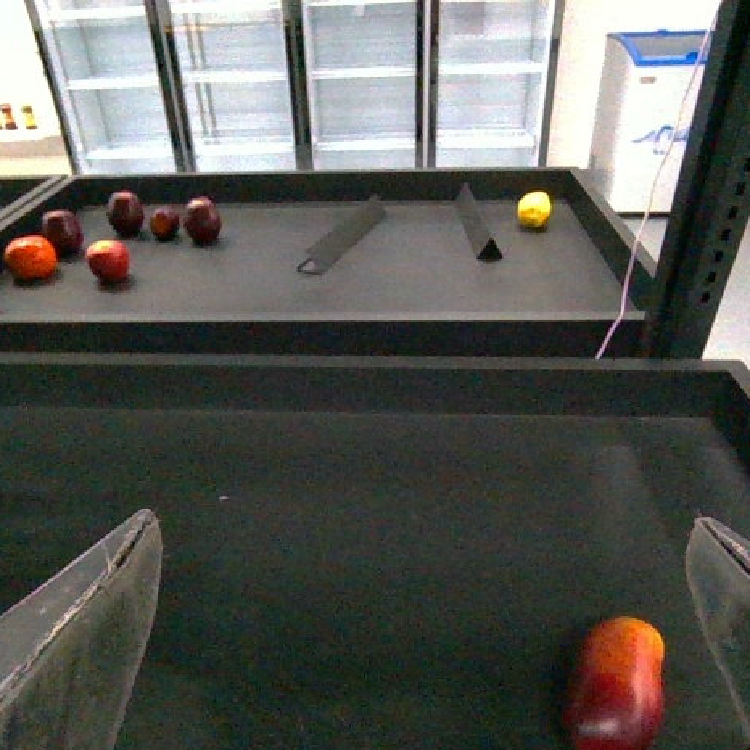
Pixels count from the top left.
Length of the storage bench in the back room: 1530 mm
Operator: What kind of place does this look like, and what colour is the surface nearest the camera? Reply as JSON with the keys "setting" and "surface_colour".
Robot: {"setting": "shop or store-like room", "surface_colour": "black"}
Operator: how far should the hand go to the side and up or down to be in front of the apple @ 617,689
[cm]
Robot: right by 16.5 cm / down by 33.4 cm
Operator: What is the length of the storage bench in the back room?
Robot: 1530 mm
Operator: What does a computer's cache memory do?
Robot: It keeps frequently used data close at hand so the processor can reach it quickly.
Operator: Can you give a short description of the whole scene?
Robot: Two black display trays sit one behind the other in a store-like room, with several red and dark fruit-like items and a yellow one on the far tray. A single red and orange item lies on the near tray, between two greyish gripper fingers at the edges of the view. Behind the trays are empty glass-fronted cabinets and a white chest with a blue rim.
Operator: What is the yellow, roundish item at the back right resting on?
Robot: A black tray-like display shelf
